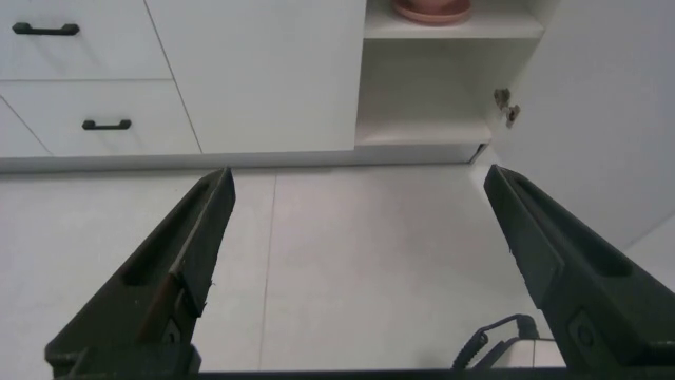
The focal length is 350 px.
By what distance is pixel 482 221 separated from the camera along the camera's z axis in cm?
92.8

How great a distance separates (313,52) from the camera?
69.7 cm

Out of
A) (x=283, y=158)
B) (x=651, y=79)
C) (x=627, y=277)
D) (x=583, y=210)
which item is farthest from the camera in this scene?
(x=283, y=158)

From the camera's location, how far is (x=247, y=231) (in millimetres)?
867

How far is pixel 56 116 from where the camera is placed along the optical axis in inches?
30.42

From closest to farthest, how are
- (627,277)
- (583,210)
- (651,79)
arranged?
(627,277)
(651,79)
(583,210)

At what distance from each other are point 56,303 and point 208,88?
0.57 meters

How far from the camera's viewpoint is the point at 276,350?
2.274ft

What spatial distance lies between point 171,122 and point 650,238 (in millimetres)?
965

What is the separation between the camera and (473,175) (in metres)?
1.03

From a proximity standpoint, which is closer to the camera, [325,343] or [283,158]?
[325,343]

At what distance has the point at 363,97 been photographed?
1010mm

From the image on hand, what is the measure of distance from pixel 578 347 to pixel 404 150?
92.4 cm

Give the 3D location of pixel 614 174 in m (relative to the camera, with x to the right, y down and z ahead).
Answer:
(0.501, -0.038, 0.601)

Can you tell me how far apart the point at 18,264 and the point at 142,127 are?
424 millimetres

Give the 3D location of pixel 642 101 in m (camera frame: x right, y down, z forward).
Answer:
(0.496, -0.151, 0.539)

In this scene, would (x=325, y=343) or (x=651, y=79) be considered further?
(x=325, y=343)

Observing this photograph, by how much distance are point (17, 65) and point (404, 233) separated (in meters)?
0.91

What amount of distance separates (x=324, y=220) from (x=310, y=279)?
0.17m

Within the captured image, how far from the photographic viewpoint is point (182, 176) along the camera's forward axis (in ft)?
3.19

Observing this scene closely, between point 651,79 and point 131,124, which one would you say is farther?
point 131,124

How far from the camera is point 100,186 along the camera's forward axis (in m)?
0.94

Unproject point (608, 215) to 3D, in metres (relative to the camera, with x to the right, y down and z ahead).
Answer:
(0.507, 0.036, 0.623)
